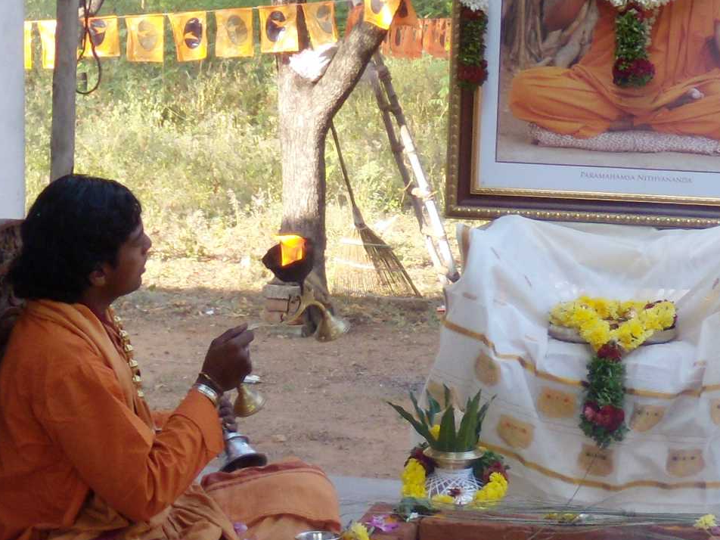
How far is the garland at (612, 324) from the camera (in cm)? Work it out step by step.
Edge pixels: (548, 317), (674, 325)
Actual size ≈ 27.8 cm
Size in pixels = √((674 − 548)² + (325 − 317)²) = 126 px
Focal length ≈ 2400 px
Depth = focal length × actual size ÷ size in pixels = 2400 × 27.8 ÷ 126 = 529.5 cm
